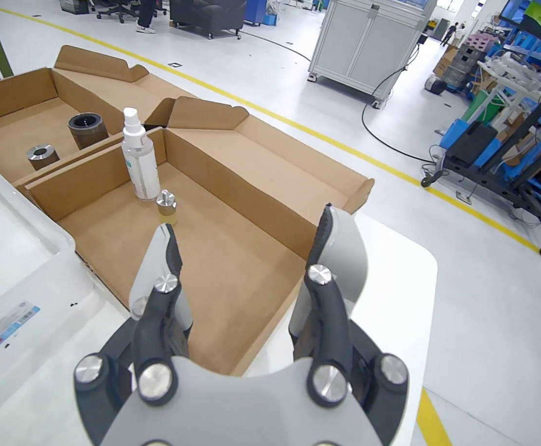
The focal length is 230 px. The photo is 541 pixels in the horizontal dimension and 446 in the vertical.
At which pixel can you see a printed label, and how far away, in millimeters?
(1, 330), 168 millimeters

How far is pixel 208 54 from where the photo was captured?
264.6 centimetres

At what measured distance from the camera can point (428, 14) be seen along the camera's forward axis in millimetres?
1786

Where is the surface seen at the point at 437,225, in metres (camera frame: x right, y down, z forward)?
(1.019, 0.017, 1.449)

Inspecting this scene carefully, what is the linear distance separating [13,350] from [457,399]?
125.2 centimetres

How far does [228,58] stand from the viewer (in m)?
2.719

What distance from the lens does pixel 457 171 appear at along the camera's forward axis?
1.676 metres

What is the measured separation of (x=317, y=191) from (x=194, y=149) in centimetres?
22.5

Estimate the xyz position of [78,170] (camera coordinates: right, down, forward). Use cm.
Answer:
(-26.4, -7.3, 29.3)

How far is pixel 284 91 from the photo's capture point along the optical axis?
2.344m

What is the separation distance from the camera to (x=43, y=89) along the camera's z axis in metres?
0.438

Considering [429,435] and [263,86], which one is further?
[263,86]

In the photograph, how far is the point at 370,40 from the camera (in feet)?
6.991

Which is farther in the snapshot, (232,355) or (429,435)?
(429,435)

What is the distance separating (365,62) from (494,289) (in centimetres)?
218.6

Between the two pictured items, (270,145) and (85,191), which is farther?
(270,145)

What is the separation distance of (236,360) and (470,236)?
1748 mm

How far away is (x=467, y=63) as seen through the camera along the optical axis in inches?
122.70
